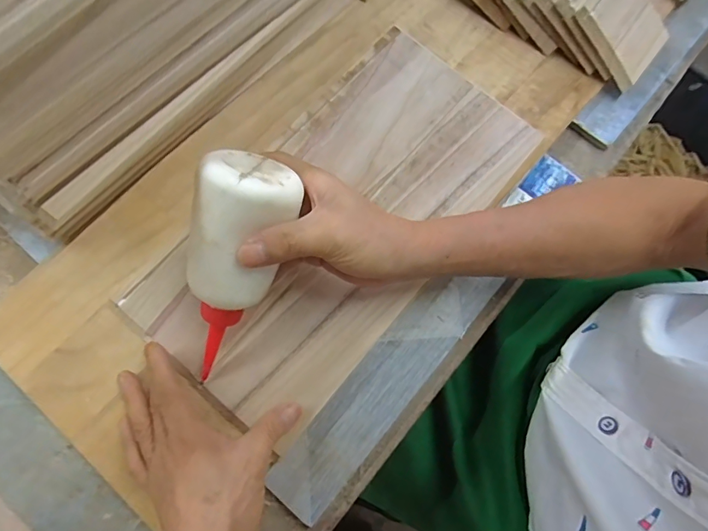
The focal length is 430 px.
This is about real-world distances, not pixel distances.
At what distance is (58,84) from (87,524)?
1.024ft

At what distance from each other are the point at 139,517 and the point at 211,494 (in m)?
0.098

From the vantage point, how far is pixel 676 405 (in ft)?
0.741

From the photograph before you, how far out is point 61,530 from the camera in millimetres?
321

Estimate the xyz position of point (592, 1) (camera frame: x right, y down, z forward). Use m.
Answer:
(0.233, -0.258, 0.421)

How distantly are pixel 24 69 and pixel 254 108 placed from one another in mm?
204

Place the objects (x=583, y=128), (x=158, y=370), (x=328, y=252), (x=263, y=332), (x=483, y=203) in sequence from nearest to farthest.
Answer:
(x=328, y=252) → (x=158, y=370) → (x=263, y=332) → (x=483, y=203) → (x=583, y=128)

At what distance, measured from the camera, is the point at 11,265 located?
15.03 inches

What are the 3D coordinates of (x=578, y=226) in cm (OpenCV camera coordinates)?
(15.7, -2.7, 30.2)

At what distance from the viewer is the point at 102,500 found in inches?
12.92

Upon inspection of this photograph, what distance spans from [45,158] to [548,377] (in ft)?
1.294

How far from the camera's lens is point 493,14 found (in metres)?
0.455

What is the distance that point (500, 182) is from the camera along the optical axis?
41.0 cm

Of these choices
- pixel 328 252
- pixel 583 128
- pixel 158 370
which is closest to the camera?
pixel 328 252

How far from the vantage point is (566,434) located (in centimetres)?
29.4

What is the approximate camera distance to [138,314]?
13.80 inches

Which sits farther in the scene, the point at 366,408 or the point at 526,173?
the point at 526,173

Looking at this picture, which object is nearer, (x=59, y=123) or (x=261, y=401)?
(x=59, y=123)

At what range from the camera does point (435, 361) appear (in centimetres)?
37.2

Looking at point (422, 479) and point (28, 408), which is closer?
point (28, 408)

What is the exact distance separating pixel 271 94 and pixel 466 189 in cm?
21.3

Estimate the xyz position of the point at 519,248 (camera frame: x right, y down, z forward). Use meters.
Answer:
(0.117, -0.012, 0.305)

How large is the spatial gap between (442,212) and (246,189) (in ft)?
0.684
